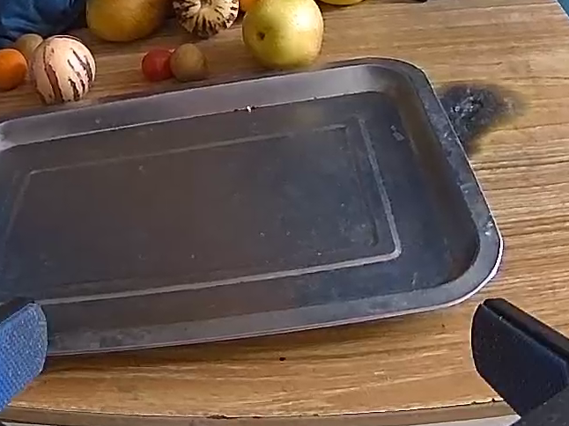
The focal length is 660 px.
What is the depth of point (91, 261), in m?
0.329
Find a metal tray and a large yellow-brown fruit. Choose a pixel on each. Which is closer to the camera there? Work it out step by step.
Metal tray: at (292, 200), depth ≈ 34.6 cm
Large yellow-brown fruit: at (126, 9), depth ≈ 49.2 cm
Depths: 34.6 < 49.2
Answer: metal tray
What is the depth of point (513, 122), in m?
0.366
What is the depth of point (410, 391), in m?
0.243
